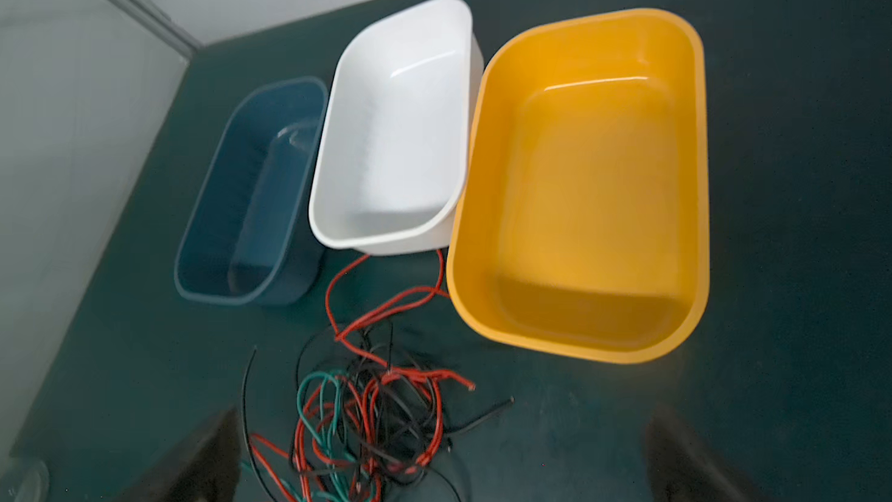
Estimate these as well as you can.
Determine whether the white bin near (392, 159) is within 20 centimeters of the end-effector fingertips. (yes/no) no
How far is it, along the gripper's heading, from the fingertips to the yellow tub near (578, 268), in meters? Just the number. 0.201
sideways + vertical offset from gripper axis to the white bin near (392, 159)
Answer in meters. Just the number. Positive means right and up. (-0.048, -0.081)
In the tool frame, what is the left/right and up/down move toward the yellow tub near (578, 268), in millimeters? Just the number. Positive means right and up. (+112, -105)
